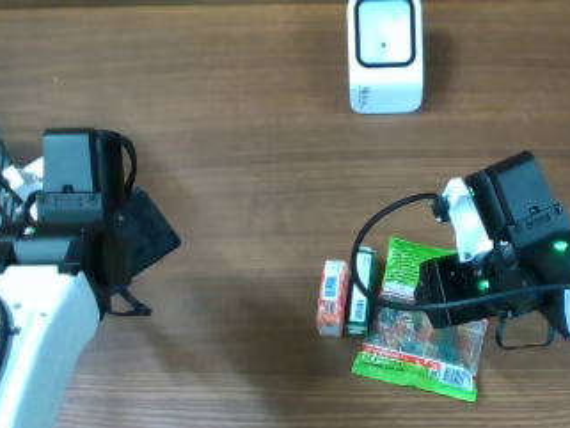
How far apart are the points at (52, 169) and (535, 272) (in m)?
0.371
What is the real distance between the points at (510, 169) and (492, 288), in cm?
11.7
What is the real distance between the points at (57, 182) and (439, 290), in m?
0.349
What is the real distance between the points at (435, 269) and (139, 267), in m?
0.274
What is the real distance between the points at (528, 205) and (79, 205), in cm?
34.7
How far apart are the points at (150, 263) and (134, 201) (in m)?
0.065
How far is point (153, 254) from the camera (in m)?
0.751
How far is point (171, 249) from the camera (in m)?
0.775
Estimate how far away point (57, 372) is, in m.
0.518
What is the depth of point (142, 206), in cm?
77.1
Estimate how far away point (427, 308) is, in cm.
81.3
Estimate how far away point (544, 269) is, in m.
0.590
